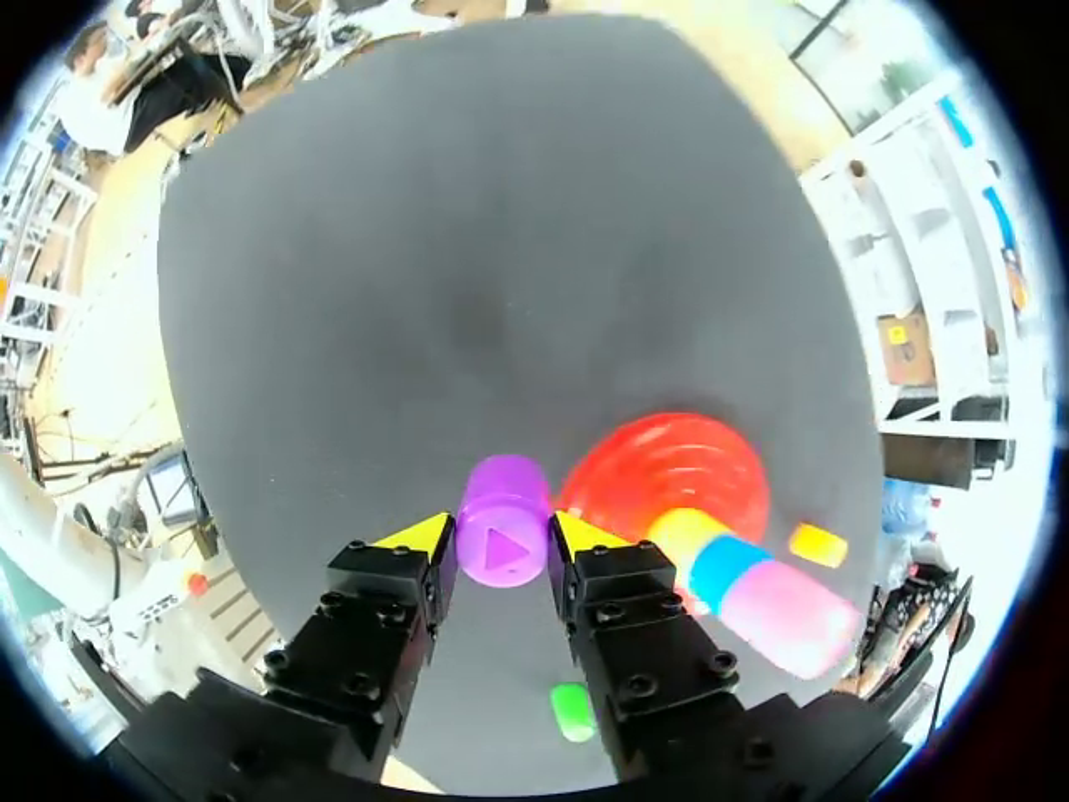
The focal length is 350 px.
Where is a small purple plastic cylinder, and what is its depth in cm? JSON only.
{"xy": [503, 507], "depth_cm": 10.1}
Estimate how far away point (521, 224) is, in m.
0.221
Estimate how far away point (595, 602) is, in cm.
6.7
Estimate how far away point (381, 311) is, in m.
0.216
